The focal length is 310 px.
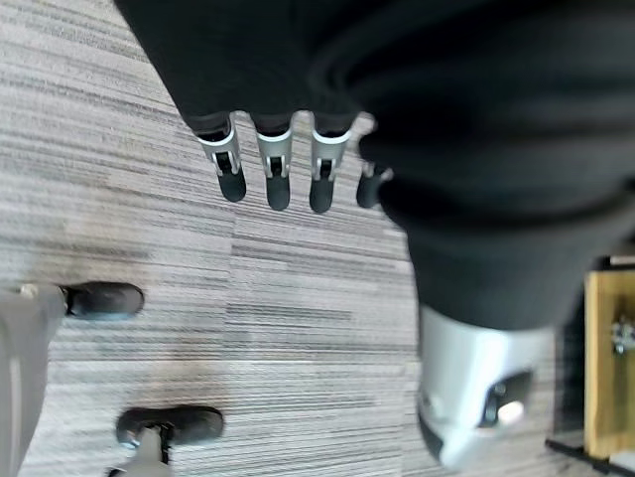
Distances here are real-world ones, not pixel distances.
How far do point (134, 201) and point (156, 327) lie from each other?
217 mm

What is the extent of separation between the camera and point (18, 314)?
280 mm

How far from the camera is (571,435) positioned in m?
0.998

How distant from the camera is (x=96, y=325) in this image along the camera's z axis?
1.631ft

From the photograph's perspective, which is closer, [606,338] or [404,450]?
[404,450]

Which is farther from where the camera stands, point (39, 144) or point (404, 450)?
point (404, 450)

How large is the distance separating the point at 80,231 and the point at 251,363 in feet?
1.185

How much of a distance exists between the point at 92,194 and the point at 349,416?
0.639 metres

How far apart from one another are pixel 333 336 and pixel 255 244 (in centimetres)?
25.4

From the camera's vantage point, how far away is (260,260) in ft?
1.991

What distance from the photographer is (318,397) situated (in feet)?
2.104

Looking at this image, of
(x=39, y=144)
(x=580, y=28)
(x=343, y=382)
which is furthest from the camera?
(x=343, y=382)

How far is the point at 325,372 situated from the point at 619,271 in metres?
0.915

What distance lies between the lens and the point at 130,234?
20.56 inches

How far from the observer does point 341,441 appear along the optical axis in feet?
2.154

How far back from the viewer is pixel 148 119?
54.0cm

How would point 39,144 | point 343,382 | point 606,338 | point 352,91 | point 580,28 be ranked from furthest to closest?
point 606,338 → point 343,382 → point 39,144 → point 352,91 → point 580,28

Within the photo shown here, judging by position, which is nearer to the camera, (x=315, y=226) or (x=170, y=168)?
(x=170, y=168)

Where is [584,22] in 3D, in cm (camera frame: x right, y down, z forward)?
(3.2, -2.9, 3.7)

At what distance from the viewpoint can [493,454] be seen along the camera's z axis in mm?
848

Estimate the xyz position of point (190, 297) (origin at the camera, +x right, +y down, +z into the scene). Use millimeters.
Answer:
(-239, 72, 554)

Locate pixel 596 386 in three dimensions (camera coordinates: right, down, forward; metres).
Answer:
(0.749, 0.354, 0.855)

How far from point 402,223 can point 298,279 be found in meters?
0.573
